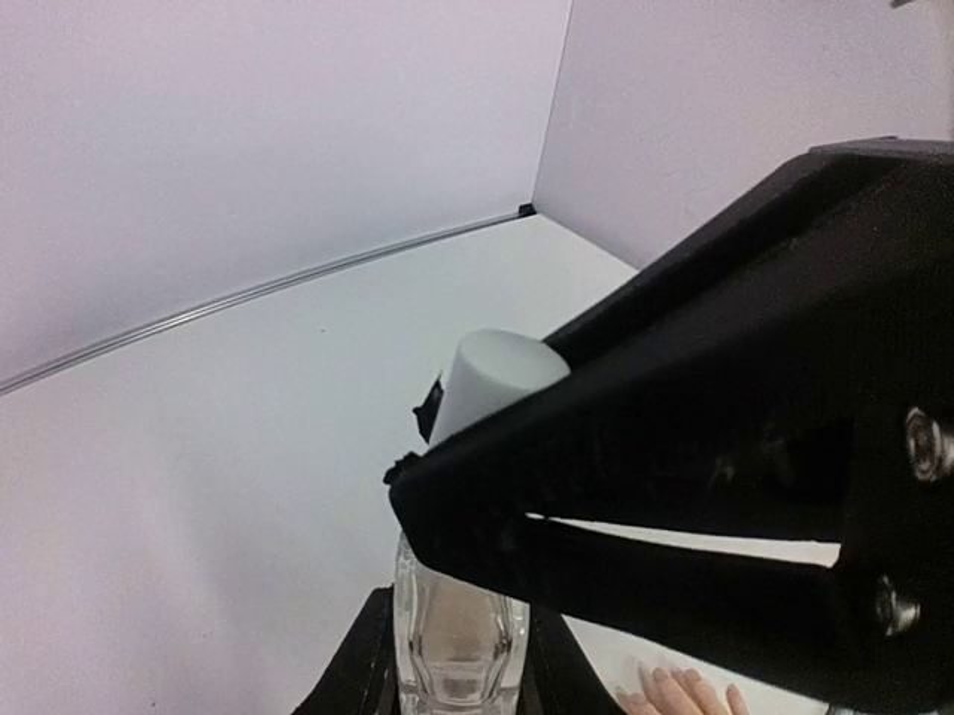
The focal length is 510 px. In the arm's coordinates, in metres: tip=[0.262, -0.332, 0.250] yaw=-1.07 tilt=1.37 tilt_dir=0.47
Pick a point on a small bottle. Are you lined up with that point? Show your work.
Small bottle: at (462, 632)
Spot straight below the gripper: (466, 604)
Error right in the picture ≈ -0.003 m
Error up in the picture ≈ -0.014 m
Picture right, in the arm's axes = (cos(yaw), sin(yaw)) = (cos(-1.07), sin(-1.07)) = (0.480, -0.877)
Picture up, in the arm's axes = (-sin(yaw), cos(yaw)) = (0.877, 0.480)
Move = error right × picture right + error up × picture up = -0.003 × (0.480, -0.877) + (-0.014) × (0.877, 0.480) = (-0.014, -0.004) m
Target = tip + move = (0.262, -0.332) + (-0.014, -0.004) = (0.248, -0.336) m
Length of the move = √((-0.014)² + (-0.004)²) = 0.015 m
Lined up (within 0.02 m)? 0.015 < 0.02, so yes
